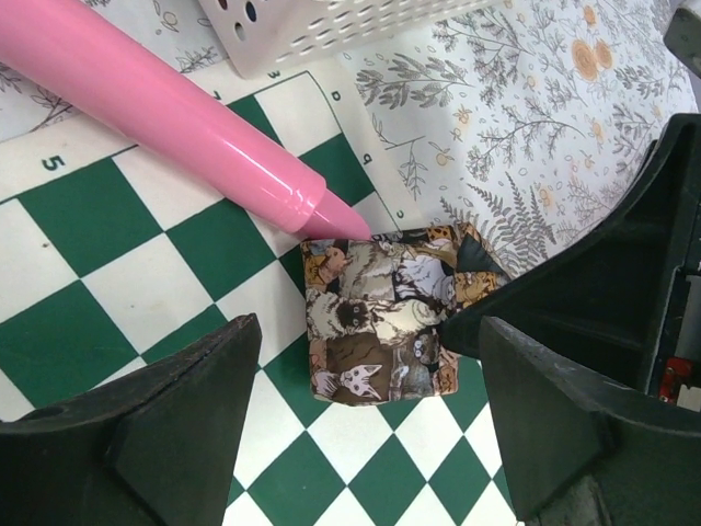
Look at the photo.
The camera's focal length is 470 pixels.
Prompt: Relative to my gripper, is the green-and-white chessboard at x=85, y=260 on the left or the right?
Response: left

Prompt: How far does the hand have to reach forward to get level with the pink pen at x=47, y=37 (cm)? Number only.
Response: 7.8

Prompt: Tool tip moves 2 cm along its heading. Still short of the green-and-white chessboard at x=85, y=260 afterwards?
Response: Yep.

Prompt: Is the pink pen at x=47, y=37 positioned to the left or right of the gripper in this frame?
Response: left

